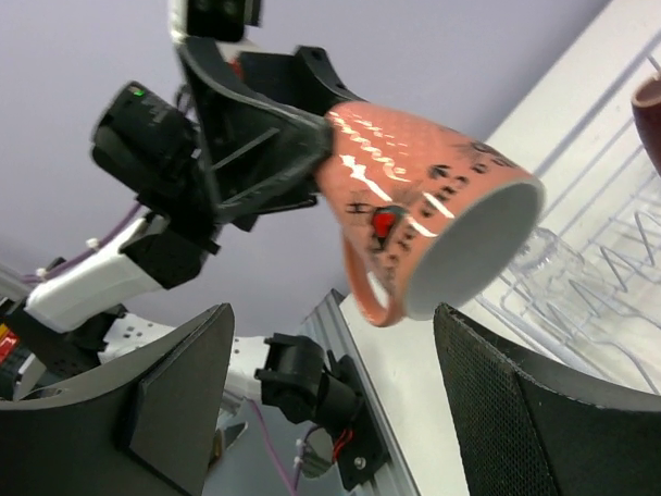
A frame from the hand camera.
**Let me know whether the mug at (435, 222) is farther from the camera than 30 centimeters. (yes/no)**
No.

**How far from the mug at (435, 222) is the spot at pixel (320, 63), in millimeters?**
177 millimeters.

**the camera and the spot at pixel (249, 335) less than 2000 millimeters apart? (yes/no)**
Yes.

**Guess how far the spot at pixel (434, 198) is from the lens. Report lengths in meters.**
0.136 meters.

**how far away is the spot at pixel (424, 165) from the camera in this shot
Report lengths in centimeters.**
14.4 centimeters.

